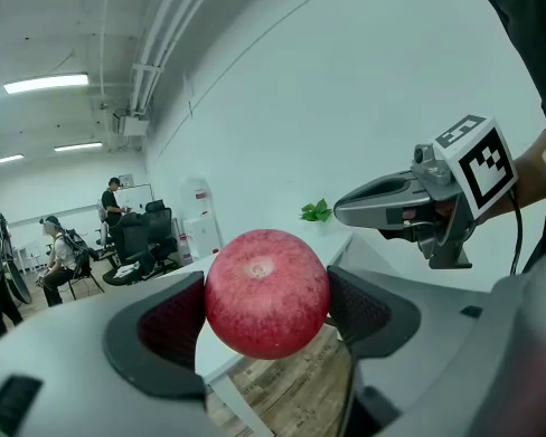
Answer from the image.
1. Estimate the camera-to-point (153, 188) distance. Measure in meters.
4.03 metres
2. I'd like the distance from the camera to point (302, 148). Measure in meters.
0.94 metres
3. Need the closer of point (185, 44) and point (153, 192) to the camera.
Point (185, 44)
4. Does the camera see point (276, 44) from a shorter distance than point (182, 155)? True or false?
True
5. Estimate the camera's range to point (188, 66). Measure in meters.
1.47 metres
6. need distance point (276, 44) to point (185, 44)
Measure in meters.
1.83 metres
